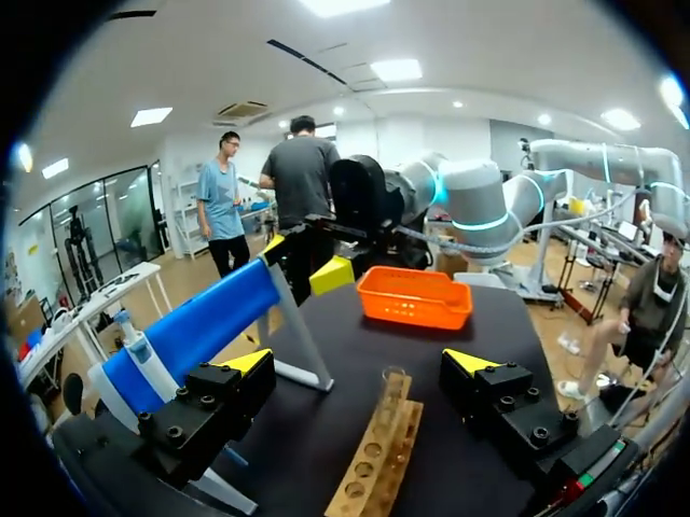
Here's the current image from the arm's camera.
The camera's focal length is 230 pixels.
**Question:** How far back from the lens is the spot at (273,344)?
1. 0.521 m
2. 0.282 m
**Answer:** 1.

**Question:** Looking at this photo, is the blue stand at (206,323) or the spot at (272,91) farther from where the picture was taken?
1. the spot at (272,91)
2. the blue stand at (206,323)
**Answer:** 1.

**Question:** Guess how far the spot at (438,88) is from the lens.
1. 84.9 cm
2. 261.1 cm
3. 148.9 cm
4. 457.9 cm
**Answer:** 2.

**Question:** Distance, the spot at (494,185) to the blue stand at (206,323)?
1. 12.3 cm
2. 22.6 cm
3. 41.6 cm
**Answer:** 3.

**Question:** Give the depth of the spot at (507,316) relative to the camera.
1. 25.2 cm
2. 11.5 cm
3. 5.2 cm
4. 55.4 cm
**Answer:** 4.

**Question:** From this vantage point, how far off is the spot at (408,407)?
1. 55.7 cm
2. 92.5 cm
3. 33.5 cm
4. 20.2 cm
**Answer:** 3.

